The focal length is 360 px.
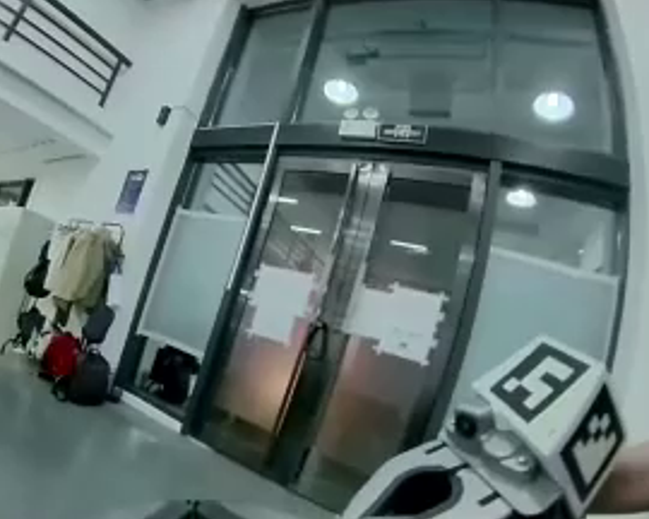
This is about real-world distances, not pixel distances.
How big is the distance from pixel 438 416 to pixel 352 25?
3.58 metres

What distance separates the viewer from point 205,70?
3.51m

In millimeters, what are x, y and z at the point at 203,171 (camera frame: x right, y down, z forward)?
(-1144, -897, 3442)

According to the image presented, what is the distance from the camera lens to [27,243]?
3.11 metres

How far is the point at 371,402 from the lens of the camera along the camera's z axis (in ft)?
7.76

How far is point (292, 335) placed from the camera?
2.65m

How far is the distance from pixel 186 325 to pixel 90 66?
316.1 centimetres

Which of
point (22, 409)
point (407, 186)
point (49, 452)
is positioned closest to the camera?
point (49, 452)

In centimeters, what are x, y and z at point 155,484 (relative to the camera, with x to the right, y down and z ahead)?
(-87.5, 126.4, 161.8)

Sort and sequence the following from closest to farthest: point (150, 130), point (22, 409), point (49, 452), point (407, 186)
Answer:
point (49, 452)
point (22, 409)
point (407, 186)
point (150, 130)

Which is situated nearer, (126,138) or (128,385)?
(128,385)

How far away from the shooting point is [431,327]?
2.42 metres

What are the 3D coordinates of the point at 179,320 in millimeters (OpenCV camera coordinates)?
(-1255, 529, 2974)

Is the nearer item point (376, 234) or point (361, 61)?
point (376, 234)

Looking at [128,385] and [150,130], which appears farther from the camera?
[150,130]

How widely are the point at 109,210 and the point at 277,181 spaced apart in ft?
5.61

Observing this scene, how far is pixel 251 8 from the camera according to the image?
3984 mm

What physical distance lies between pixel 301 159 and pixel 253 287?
3.721ft

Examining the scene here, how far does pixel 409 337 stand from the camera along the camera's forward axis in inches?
96.02

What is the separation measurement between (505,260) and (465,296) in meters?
0.38

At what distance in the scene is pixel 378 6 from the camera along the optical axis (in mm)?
3573

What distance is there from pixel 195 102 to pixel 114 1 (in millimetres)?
2083

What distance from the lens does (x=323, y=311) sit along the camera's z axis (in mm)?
2650
